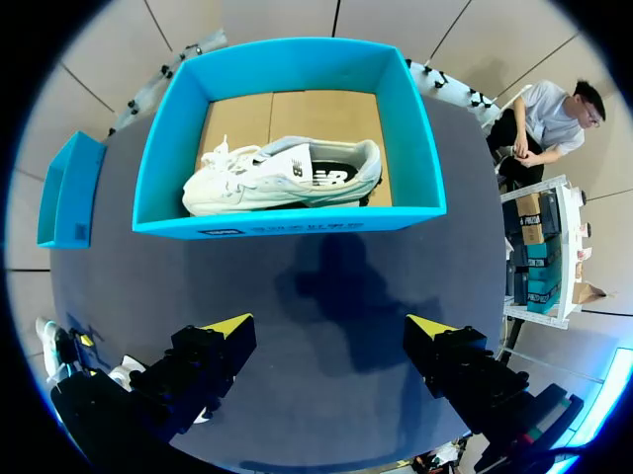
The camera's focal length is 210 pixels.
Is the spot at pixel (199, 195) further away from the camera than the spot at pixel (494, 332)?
Nope.
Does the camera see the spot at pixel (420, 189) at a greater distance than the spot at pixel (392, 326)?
Nope.
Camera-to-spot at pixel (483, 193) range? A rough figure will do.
It's about 15 inches away.
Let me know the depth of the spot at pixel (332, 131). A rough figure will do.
It's roughly 13 inches from the lens.
